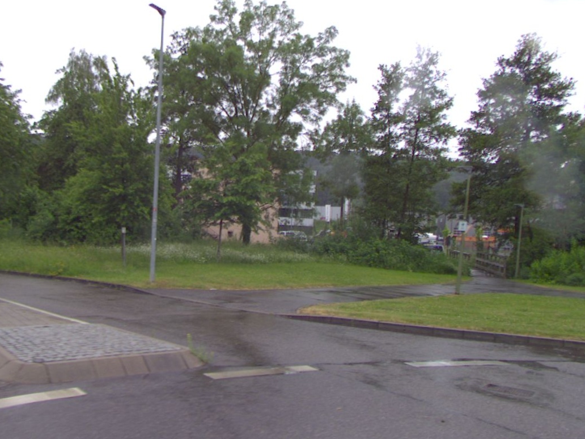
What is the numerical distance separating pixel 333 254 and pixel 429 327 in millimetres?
22044

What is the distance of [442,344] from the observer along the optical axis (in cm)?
939

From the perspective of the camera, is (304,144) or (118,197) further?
(304,144)

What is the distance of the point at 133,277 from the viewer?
56.6 feet

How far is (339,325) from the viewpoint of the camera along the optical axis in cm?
1089

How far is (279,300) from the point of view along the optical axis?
14627 millimetres

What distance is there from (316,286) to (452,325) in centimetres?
901

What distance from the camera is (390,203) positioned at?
122 feet

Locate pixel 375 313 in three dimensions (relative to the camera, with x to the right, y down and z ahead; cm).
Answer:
(165, 186, 1192)

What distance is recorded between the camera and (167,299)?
1389 cm

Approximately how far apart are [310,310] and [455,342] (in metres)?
3.52

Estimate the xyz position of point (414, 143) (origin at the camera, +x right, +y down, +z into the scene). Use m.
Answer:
(7.30, -4.47, 36.94)

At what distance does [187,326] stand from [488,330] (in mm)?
5274

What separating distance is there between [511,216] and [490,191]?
7.46 feet

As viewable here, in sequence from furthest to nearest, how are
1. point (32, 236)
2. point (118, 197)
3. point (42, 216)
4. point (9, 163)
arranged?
point (9, 163) > point (42, 216) > point (32, 236) > point (118, 197)

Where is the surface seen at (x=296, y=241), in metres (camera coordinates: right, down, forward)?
(0.14, 1.44, 37.88)

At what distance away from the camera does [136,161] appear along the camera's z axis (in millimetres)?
21723

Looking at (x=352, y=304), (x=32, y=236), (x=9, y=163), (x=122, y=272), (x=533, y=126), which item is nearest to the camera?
(x=352, y=304)

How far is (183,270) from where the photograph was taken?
2034 centimetres

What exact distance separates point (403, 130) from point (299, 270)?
15.7m

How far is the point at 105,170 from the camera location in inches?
836

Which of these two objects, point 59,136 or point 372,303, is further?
point 59,136

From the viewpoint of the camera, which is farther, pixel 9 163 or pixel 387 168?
pixel 387 168
